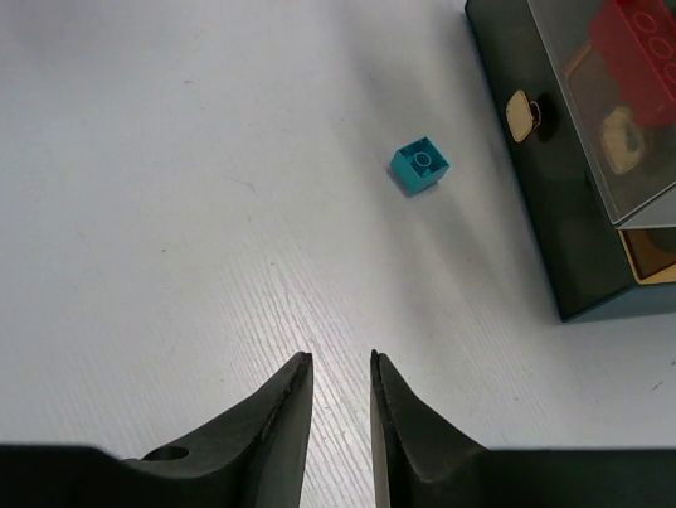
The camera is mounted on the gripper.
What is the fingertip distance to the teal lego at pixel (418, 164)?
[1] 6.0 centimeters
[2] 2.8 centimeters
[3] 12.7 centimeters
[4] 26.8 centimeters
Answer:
[4]
